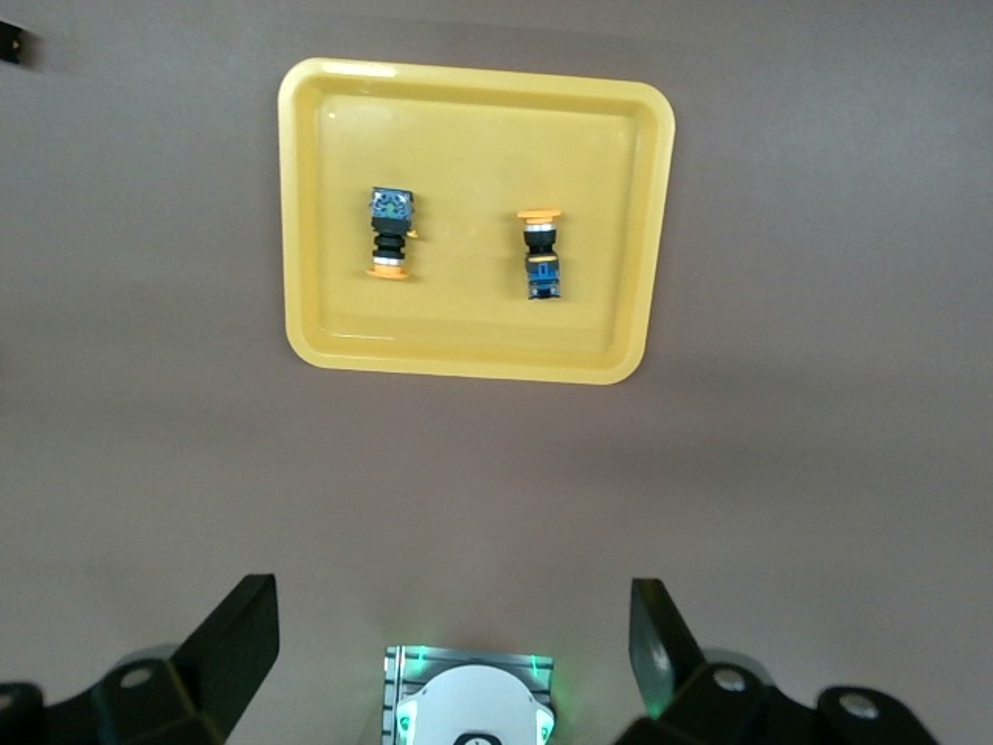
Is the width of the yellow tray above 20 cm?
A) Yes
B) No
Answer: A
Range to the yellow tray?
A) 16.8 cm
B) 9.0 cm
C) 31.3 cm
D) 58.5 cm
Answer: D
